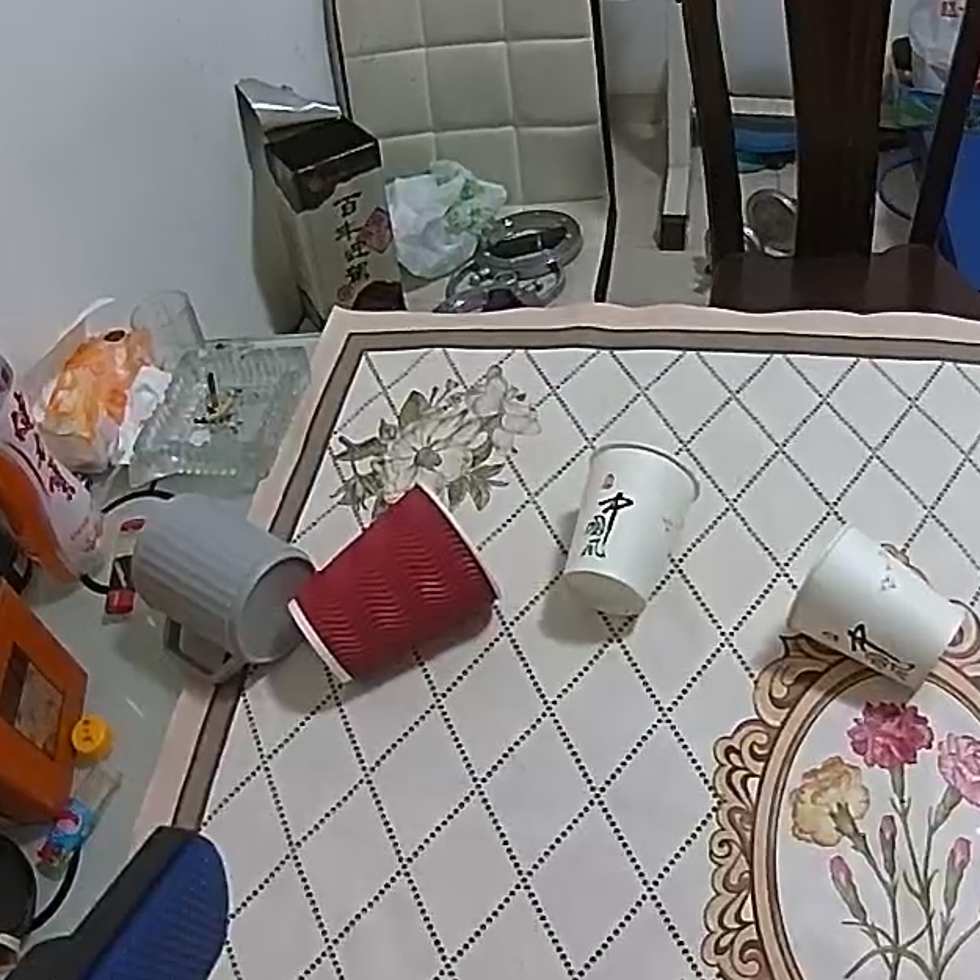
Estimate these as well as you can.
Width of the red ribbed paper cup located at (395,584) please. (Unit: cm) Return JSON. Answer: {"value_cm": 11.2}
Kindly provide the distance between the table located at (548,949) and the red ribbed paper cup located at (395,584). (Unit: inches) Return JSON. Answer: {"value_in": 8.8}
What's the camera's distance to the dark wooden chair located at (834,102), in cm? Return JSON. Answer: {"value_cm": 118.8}
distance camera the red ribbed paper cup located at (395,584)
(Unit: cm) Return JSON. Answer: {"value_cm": 55.0}
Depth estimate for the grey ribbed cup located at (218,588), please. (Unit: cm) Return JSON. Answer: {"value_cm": 54.6}
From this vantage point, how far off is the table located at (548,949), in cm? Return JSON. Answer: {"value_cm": 47.7}
